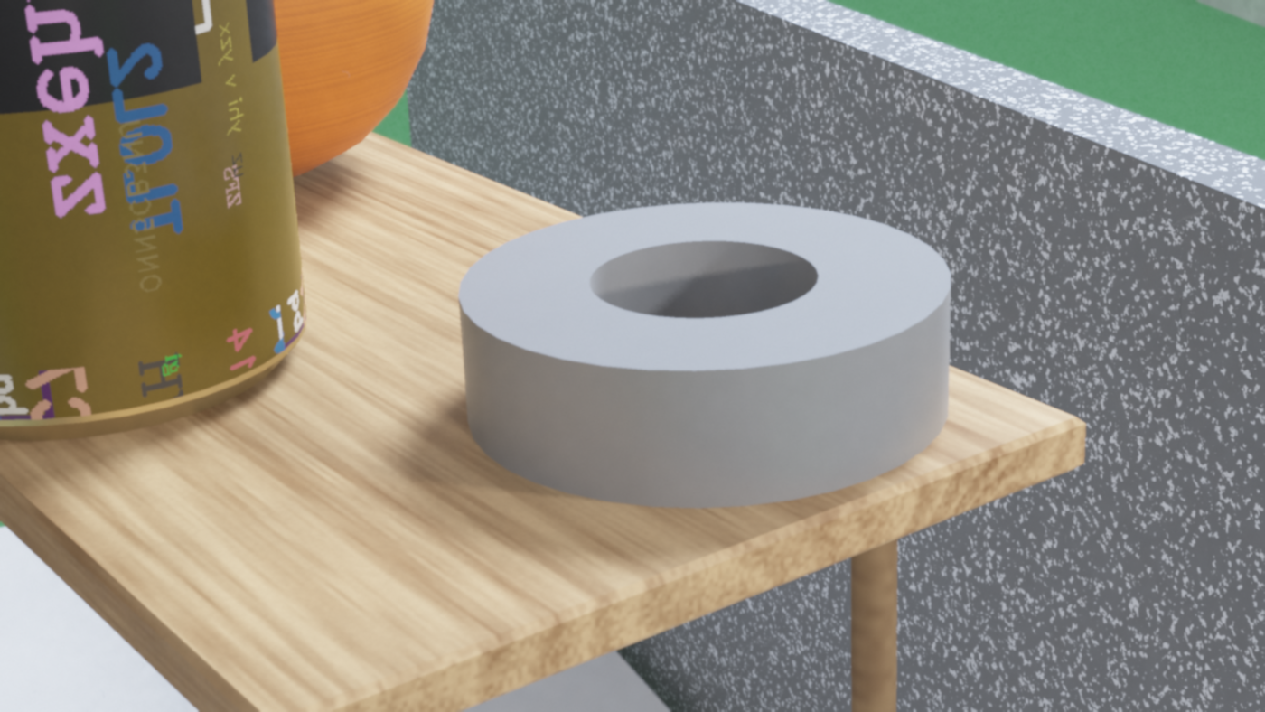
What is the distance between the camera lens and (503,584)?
251mm

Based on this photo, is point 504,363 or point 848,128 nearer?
point 504,363

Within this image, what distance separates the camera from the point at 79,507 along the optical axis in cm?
27.5

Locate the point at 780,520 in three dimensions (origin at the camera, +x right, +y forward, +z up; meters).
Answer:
(0.019, 0.263, -0.021)

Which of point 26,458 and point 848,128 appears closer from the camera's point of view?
point 26,458

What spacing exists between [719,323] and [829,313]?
15mm

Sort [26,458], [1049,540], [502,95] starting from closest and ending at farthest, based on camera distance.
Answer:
[26,458]
[1049,540]
[502,95]

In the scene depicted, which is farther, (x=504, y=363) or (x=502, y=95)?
(x=502, y=95)

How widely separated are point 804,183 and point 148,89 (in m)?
0.298

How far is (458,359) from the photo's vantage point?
12.55 inches

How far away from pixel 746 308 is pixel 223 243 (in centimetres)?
7.6

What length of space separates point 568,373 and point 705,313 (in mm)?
50

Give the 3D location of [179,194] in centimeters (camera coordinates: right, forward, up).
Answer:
(-6.2, 28.7, 2.2)

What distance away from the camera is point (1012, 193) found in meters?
0.466

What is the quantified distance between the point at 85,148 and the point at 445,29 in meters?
0.540

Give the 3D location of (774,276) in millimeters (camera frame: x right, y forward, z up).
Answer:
(21, 305, 12)

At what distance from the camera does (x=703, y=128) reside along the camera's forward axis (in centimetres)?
60.9

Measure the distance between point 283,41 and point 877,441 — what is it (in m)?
0.149

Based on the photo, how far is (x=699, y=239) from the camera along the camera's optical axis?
1.009ft

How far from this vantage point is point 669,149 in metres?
0.634

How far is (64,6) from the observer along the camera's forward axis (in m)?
0.271

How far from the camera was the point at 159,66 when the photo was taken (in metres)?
0.280

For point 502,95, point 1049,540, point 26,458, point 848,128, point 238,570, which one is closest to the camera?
point 238,570
